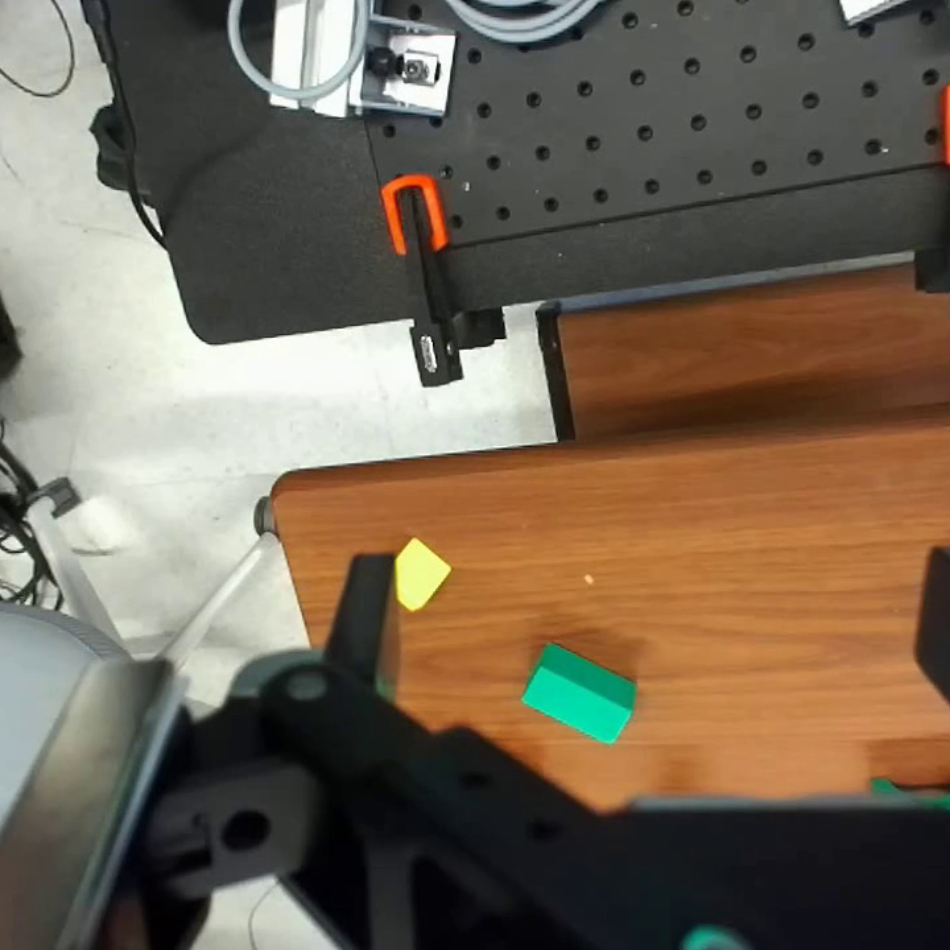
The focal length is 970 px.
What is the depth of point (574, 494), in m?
0.553
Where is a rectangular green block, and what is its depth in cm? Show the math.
Pixel: (581, 694)
Opposite edges: (534, 671), (629, 718)
Apparent size = √((629 - 534)² + (718 - 671)²) = 106 px
True size ≈ 6.3 cm
Distance = focal length · true size / apparent size = 970 · 6.3 / 106 = 57.7 cm
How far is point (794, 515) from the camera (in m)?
0.526
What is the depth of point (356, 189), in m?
0.516
